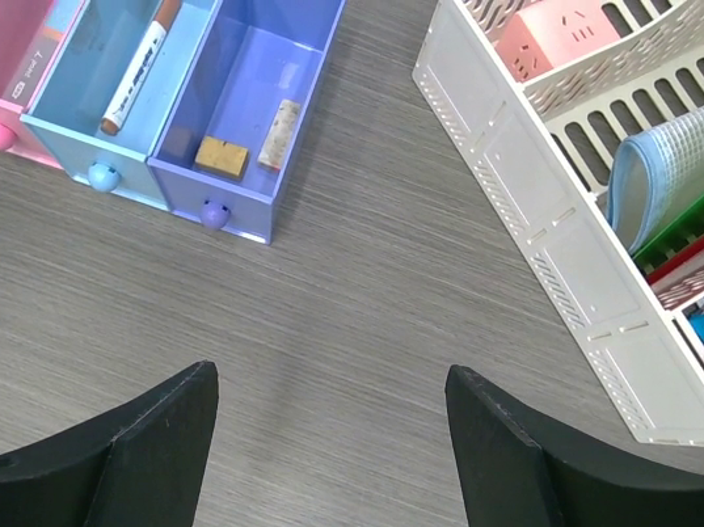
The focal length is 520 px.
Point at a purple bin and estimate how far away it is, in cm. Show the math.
Location: (311, 92)
Edge pixels: (184, 84), (306, 122)
Apparent span = √((306 - 184)² + (122 - 84)²) = 128 px
Physical span ≈ 7.7 cm
Distance from the camera = focal length × physical span / apparent span = 520 × 7.7 / 128 = 31.3 cm
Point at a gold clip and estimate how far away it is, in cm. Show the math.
Location: (222, 156)
Edge pixels: (198, 149), (244, 164)
Apparent span = √((244 - 198)² + (164 - 149)²) = 48 px
Physical span ≈ 3.4 cm
Distance from the camera = focal length × physical span / apparent span = 520 × 3.4 / 48 = 36.8 cm
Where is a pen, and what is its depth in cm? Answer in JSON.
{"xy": [140, 66], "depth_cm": 37.1}
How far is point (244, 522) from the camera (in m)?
0.33
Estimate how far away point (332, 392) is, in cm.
35.2
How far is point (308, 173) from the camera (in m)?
0.38
